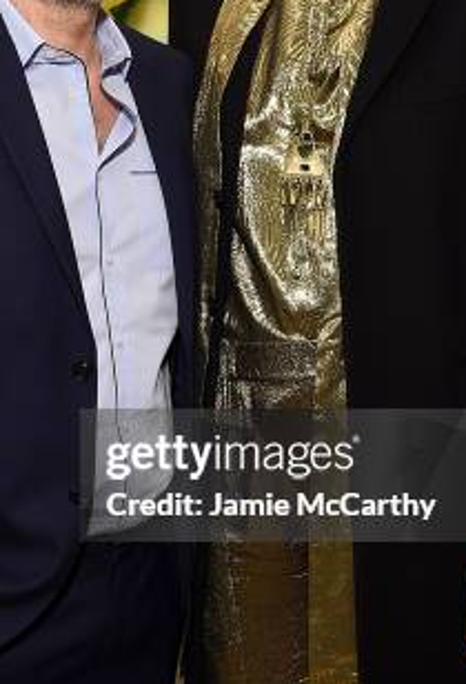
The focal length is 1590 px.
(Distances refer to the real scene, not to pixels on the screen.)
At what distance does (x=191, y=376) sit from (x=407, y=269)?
339 mm

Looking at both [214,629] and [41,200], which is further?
[214,629]

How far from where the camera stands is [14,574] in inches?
80.8

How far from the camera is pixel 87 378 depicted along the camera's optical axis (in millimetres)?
2061

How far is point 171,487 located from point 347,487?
0.80ft

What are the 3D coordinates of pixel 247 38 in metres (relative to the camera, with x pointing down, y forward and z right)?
(-0.44, 2.29, 0.02)

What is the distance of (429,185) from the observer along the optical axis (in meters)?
2.17

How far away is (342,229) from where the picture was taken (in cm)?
216

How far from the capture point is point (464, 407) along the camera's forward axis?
2.24 meters

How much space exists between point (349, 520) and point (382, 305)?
31cm

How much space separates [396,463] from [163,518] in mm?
333

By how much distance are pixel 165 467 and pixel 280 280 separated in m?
0.30

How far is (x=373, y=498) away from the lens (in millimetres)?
2242

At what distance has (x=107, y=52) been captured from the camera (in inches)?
86.6

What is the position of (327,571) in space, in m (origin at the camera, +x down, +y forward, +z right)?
(0.32, 2.27, 0.13)

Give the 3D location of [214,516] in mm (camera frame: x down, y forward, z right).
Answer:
(249, 2293, -27)

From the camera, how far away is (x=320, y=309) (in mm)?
2194

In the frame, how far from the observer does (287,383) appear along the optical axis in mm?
2218

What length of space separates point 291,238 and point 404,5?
1.17 ft
